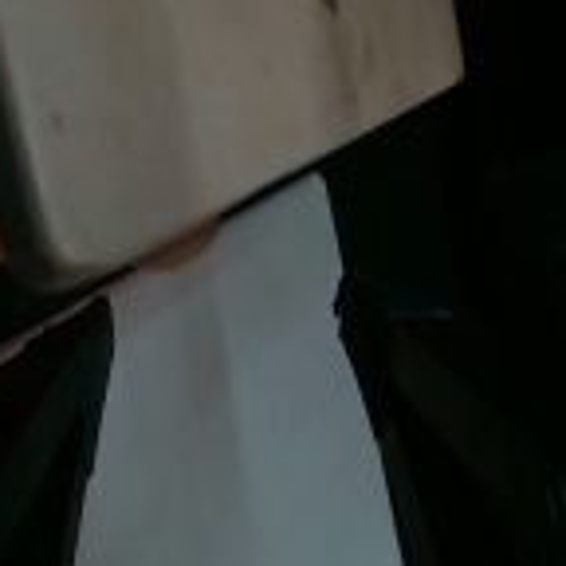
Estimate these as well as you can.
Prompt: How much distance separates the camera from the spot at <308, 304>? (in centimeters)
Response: The camera is separated from the spot at <308, 304> by 31.4 cm.

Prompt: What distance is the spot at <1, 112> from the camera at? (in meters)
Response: The spot at <1, 112> is at a depth of 0.063 m.

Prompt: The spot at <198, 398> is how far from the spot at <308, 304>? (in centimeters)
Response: The spot at <198, 398> lies at a distance from the spot at <308, 304> of about 8.8 cm.

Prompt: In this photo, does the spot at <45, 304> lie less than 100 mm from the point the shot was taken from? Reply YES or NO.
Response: NO.

